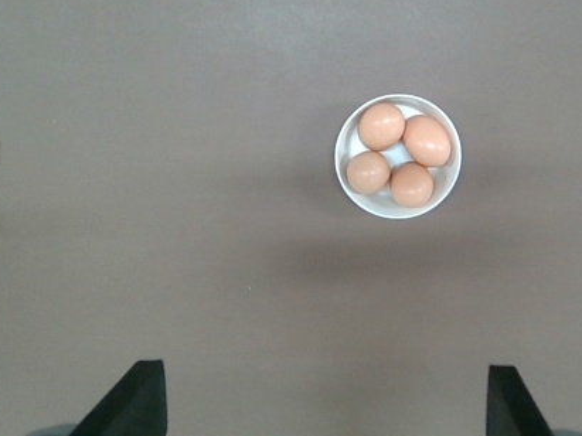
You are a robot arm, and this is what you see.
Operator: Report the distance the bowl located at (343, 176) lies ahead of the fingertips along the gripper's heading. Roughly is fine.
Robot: ~0.37 m
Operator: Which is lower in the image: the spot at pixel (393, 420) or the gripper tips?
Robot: the spot at pixel (393, 420)
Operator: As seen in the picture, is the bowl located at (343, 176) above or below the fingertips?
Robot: above
